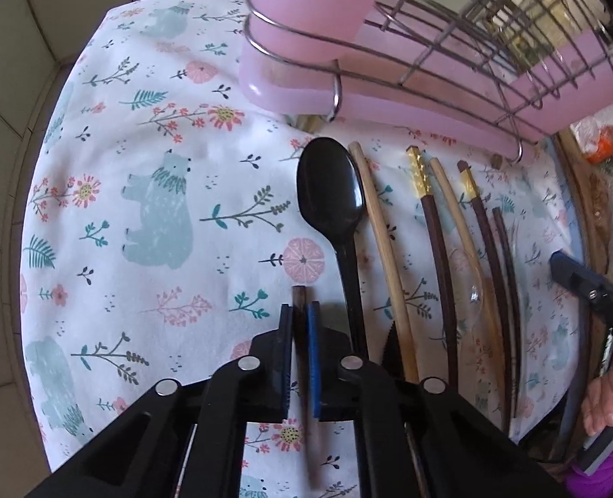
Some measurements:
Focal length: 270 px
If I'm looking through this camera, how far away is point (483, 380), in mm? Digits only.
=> 148
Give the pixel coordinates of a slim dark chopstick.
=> (299, 299)
